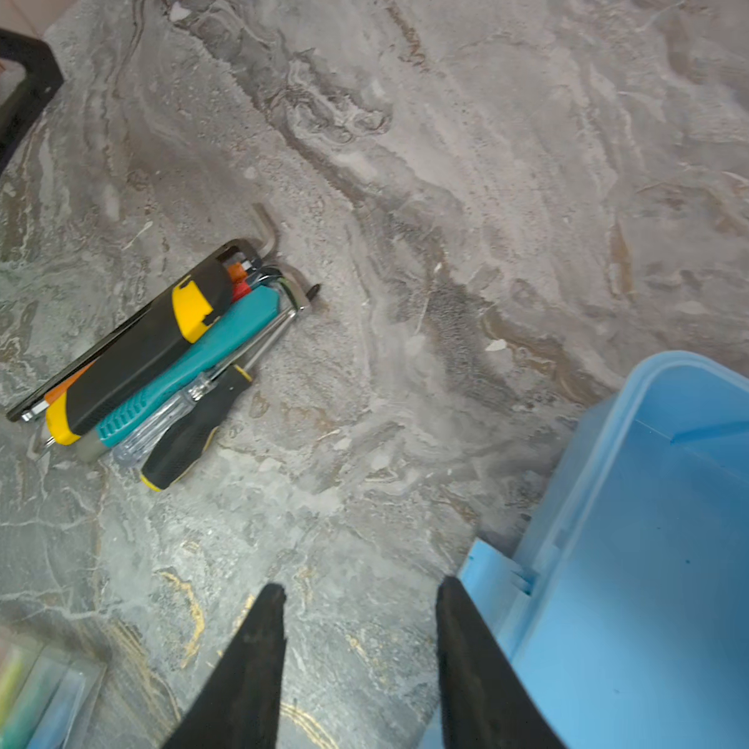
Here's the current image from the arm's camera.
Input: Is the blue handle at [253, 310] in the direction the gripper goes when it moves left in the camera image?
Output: yes
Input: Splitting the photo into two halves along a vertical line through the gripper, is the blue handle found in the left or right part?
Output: left
